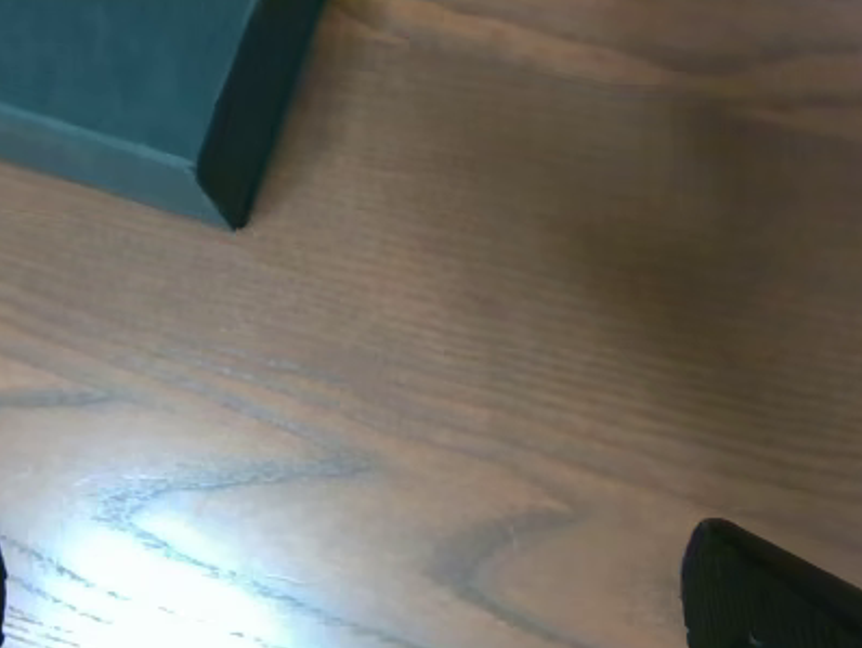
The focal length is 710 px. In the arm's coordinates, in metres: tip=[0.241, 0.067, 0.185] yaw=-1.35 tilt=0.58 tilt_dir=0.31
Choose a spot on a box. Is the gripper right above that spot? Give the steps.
Box: at (16, 24)
Where the gripper would land: (363, 478)
Gap right in the picture ≈ -0.112 m
Gap up in the picture ≈ 0.149 m
Picture right, in the arm's axes = (cos(yaw), sin(yaw)) = (cos(-1.35), sin(-1.35)) = (0.219, -0.976)
Picture up, in the arm's axes = (-sin(yaw), cos(yaw)) = (0.976, 0.219)
Move = gap right · picture right + gap up · picture up = -0.112 · (0.219, -0.976) + 0.149 · (0.976, 0.219) = (0.121, 0.142) m
New position = tip + move = (0.241, 0.067) + (0.121, 0.142) = (0.362, 0.209) m
Length of the move = √(0.121² + 0.142²) = 0.187 m
Lined up (within 0.02 m)? 0.187 ≥ 0.02, so no
